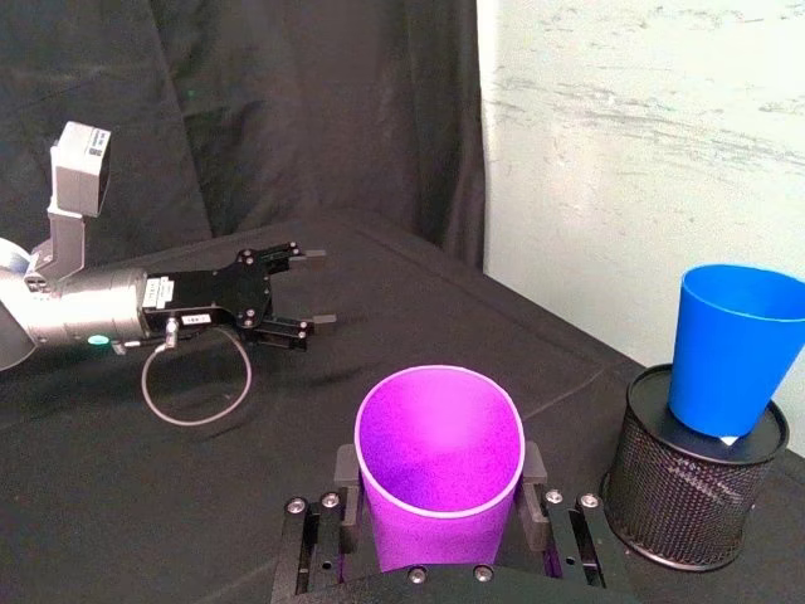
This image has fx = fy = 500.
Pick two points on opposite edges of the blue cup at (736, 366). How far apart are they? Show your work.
Real size ≈ 9.4 cm
Endpoints: (729, 436), (748, 267)
Apparent size = sqrt((748 - 729)^2 + (436 - 267)^2) = 170 px
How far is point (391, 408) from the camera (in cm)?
16.6
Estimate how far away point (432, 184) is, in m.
0.97
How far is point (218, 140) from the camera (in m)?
0.77
